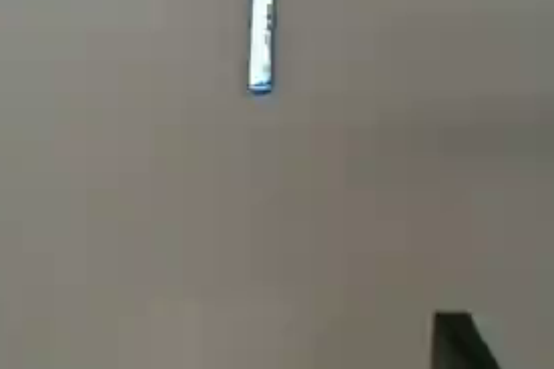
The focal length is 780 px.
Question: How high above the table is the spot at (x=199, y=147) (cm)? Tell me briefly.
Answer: It's 0.0 centimeters up.

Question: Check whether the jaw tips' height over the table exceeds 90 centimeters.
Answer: No

